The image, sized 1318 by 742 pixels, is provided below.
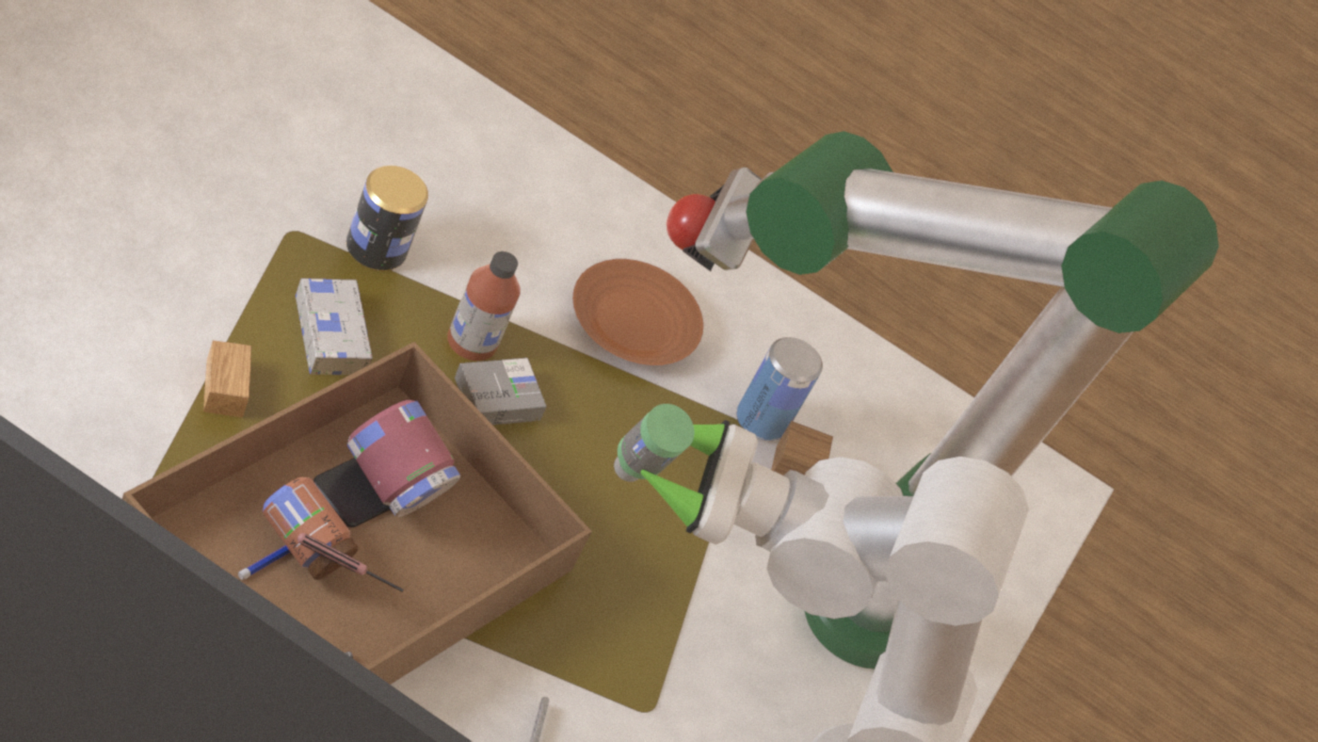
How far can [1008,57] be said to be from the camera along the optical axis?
4.832 m

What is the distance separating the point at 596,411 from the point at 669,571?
0.225 metres

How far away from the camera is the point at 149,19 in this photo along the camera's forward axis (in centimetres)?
309.4

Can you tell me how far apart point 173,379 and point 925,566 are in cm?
90.1

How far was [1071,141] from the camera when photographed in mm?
4733

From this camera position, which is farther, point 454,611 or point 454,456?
point 454,456

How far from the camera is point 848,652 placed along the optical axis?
2.794 m

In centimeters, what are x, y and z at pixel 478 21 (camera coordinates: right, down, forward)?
(-31.6, -61.3, 441.7)

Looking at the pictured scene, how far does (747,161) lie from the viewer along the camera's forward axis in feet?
14.472

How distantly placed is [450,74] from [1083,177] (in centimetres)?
181.2

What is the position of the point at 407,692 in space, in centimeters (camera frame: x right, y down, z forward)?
(-26.0, 33.2, 260.3)

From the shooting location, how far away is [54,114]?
294.7cm

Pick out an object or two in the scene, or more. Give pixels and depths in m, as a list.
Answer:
- can (779, 388): 2.906 m
- block (227, 379): 2.734 m

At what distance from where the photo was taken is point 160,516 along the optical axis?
263.7 cm

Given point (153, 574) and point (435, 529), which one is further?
point (435, 529)

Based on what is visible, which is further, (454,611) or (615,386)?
(615,386)

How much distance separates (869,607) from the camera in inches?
109.37

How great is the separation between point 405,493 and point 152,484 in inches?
10.53
